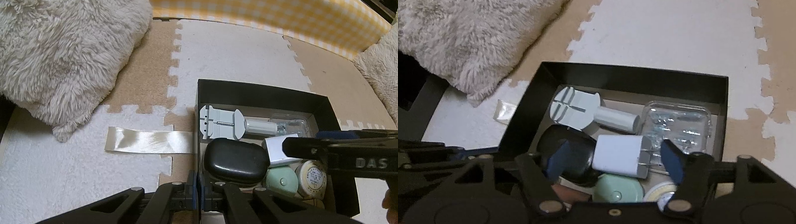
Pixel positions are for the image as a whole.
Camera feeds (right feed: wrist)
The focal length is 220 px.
Depth comparison between the white charger plug at (x=619, y=157) and the black box at (x=636, y=78): which is farther?
=> The black box.
please estimate depth for the fluffy cream cushion at (x=465, y=3)
Answer in cm. Roughly is fine.
=> 26cm.
Looking at the white charger plug at (x=619, y=157), how wide is it? Answer in cm. Roughly is fine.
=> 4cm.
